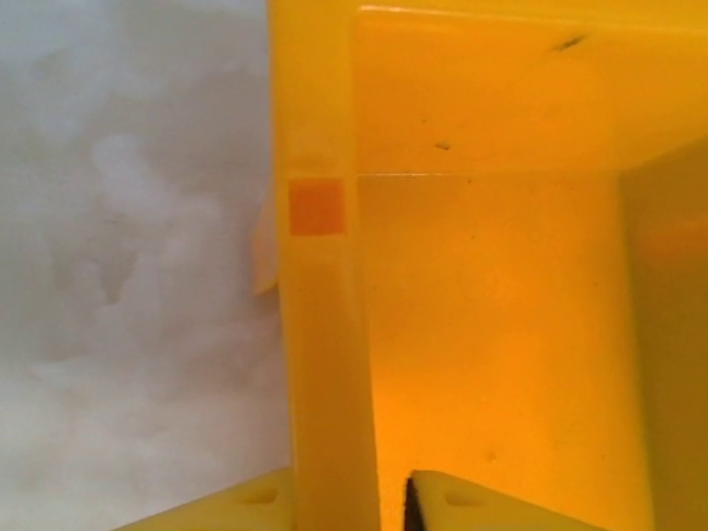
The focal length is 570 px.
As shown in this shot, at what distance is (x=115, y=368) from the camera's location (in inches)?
5.32

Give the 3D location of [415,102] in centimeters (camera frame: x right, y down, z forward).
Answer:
(1.1, -2.9, 10.4)

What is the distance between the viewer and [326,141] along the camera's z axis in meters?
0.07

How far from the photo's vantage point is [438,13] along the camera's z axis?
0.08 meters

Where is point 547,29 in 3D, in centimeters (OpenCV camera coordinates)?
(2.8, -3.4, 8.2)

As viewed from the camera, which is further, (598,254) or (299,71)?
(598,254)

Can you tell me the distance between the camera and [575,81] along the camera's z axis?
0.10 meters

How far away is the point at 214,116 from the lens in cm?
14.7

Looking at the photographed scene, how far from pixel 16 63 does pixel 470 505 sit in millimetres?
142

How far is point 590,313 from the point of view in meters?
0.16

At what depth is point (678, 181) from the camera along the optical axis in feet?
0.48

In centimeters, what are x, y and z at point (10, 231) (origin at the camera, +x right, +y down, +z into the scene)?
(-8.1, -0.8, 13.4)

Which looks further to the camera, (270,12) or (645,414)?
(645,414)

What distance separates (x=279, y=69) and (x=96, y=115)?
0.09 metres

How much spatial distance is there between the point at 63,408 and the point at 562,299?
13.2 cm

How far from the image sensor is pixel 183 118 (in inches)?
5.73

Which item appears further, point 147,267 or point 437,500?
point 147,267

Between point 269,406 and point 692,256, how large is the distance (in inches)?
4.51

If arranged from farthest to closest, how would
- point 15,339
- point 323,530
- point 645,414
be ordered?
point 645,414, point 15,339, point 323,530

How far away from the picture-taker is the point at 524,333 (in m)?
0.15

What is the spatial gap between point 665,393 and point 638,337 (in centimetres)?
1.7

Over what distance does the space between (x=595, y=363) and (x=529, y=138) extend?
0.07 meters

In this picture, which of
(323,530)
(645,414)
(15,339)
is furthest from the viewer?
(645,414)
